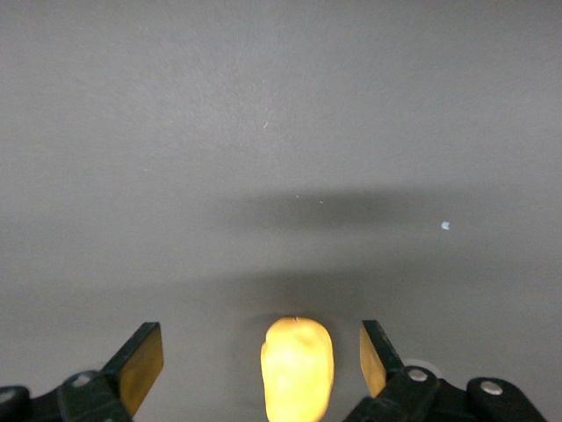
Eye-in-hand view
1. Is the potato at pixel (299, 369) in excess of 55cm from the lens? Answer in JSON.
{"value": false}
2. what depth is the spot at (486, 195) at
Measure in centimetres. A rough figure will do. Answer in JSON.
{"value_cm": 27}
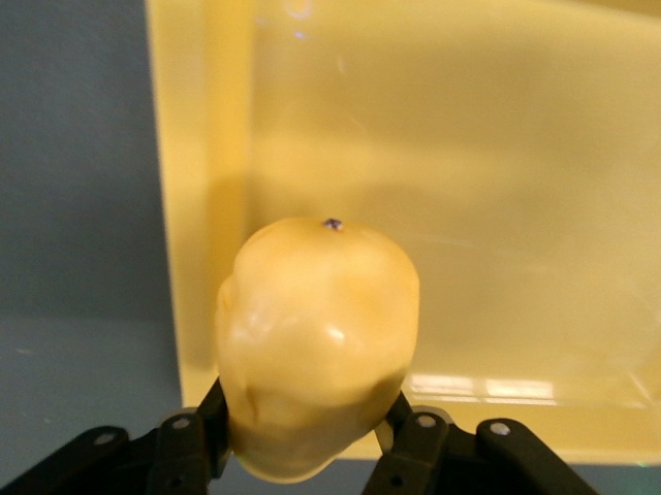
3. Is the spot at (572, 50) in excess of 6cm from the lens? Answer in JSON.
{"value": true}
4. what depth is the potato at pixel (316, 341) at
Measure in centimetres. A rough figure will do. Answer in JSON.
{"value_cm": 10}
